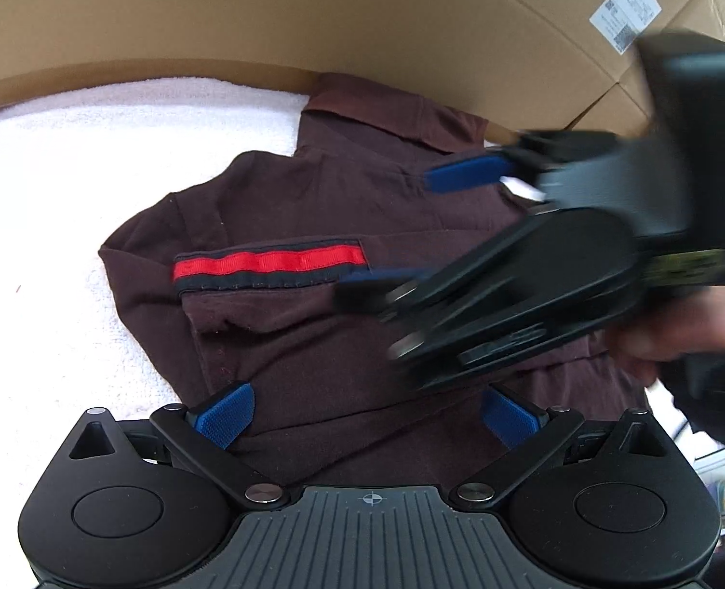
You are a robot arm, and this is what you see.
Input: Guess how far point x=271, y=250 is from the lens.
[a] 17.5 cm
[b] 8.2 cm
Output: a
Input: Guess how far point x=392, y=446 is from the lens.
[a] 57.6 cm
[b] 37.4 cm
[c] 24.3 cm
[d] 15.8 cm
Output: d
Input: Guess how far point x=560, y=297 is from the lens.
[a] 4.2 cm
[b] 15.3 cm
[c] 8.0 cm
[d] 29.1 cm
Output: c
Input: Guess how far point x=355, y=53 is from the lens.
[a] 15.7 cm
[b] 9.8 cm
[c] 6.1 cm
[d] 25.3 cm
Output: d
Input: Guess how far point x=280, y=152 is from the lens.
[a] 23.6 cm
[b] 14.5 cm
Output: a
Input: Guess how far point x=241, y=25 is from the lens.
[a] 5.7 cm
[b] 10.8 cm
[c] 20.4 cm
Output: c
